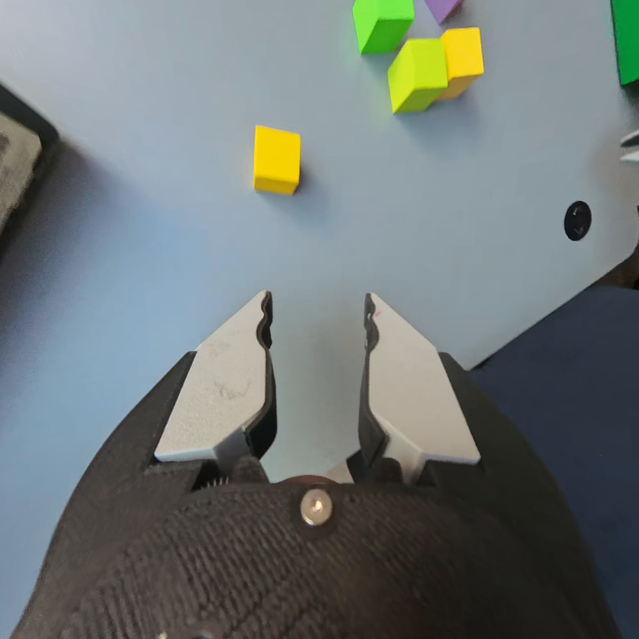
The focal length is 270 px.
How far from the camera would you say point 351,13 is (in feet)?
0.569

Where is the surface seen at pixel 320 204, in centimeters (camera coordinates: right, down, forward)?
(0.1, -8.0, 18.5)

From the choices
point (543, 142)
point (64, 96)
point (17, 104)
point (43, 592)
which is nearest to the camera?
point (43, 592)

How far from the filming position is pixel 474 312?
0.760 ft

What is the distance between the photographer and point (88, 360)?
0.162 metres

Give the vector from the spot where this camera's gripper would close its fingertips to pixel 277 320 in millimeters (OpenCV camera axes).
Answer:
(-30, 16, 36)

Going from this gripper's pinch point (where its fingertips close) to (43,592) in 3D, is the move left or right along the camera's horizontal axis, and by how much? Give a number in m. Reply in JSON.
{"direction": "left", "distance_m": 0.044}

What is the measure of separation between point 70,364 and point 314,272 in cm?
16.0

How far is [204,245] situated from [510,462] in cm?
17.8

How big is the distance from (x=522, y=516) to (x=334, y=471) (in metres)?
0.196

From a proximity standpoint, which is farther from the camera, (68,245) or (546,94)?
(546,94)

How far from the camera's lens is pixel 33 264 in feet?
0.487

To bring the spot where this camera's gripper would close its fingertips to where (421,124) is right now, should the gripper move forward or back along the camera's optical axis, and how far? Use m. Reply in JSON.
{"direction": "forward", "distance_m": 0.044}

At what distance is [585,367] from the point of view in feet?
0.642

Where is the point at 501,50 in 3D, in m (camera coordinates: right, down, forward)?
(0.138, -0.205, 0.204)

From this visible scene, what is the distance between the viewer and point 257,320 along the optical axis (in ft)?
0.352

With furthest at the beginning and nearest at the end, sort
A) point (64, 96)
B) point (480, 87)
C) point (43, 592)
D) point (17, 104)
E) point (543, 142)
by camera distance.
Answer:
point (543, 142)
point (480, 87)
point (64, 96)
point (17, 104)
point (43, 592)

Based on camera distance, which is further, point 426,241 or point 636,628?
point 426,241

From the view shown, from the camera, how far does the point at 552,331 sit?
0.235m

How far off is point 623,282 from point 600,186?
0.730 metres

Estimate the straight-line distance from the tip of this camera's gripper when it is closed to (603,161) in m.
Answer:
0.305

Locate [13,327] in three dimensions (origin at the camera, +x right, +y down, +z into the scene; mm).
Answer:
(-171, 4, 150)

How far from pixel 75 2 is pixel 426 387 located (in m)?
0.248

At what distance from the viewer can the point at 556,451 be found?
6.61 inches

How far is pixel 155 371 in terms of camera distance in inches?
6.79

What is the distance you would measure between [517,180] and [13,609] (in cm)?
47.0
